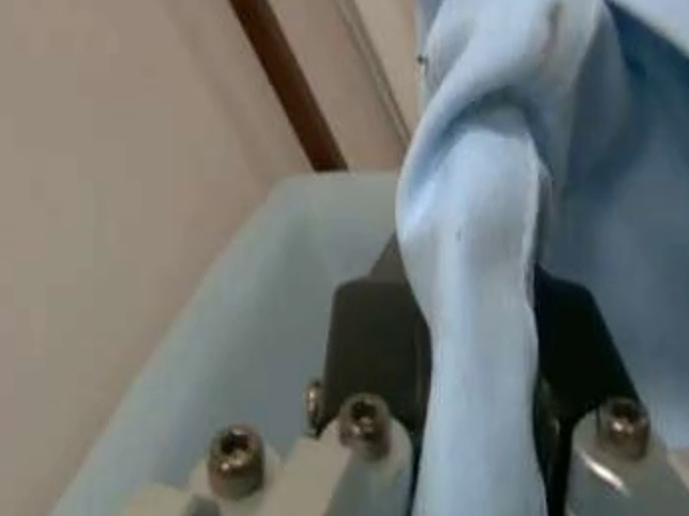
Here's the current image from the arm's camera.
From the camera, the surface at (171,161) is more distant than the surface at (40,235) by 162 mm.
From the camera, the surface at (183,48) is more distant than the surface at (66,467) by 241 mm.
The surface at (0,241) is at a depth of 708 mm.
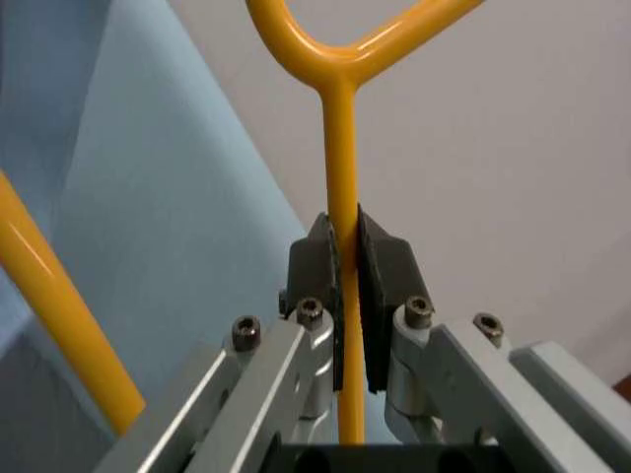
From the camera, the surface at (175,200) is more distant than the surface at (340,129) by 347 mm.
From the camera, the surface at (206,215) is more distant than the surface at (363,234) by 345 mm.
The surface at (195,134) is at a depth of 452 mm.
